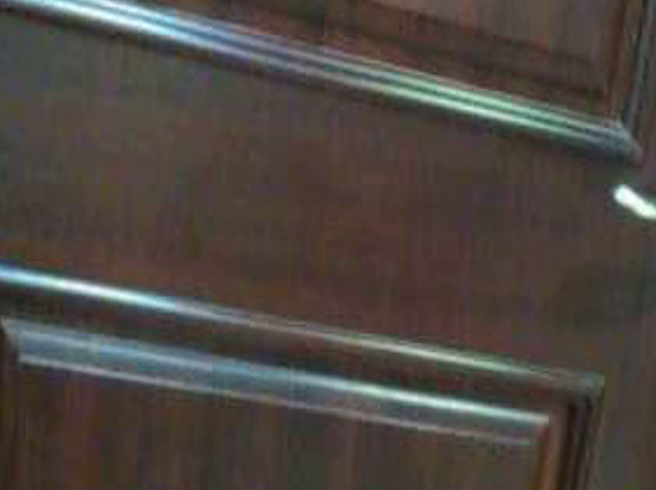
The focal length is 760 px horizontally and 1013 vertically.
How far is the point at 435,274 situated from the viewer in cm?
54.5

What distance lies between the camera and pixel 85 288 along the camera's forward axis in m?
0.550

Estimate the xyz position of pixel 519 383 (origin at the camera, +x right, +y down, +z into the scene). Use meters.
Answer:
(0.146, 0.078, 0.559)

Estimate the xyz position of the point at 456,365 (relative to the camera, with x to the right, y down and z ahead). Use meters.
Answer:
(0.097, 0.066, 0.557)

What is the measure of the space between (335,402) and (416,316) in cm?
7.7

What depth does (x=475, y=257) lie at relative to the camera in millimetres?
543

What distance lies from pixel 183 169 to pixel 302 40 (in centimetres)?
10.3

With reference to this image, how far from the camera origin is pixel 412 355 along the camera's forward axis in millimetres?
556

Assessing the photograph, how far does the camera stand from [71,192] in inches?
21.27

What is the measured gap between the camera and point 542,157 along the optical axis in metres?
0.531

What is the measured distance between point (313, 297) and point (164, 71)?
0.150 m

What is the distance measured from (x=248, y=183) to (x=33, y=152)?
0.453ft

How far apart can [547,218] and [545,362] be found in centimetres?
8.4

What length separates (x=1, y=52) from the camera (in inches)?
20.79

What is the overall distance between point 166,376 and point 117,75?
157 mm

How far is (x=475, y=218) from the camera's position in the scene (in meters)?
0.538

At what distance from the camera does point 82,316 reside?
554 millimetres

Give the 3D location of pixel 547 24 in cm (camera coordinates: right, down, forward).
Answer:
(15.4, -11.6, 51.8)
